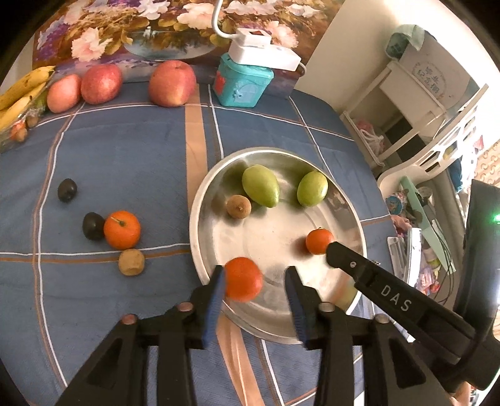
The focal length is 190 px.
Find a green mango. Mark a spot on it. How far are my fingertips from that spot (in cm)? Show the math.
Where the fingertips would meet: pixel (252, 269), depth ≈ 13.1 cm
Green mango: pixel (259, 181), depth ≈ 20.2 cm
Ahead = object depth - fingertip depth = 20.2 - 13.1 = 7.1 cm
Right of the fingertips ≈ 0.7 cm
Down from the fingertips ≈ -7.6 cm
Total distance = sqrt(ahead^2 + right^2 + down^2) = sqrt(7.1^2 + 0.7^2 + (-7.6)^2) = 10.4 cm
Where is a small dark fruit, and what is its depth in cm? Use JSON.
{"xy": [92, 226], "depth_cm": 12.7}
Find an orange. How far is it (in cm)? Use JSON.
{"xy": [122, 226], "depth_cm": 13.5}
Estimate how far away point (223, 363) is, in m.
0.143
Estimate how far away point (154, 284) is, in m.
0.150
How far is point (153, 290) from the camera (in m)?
0.147
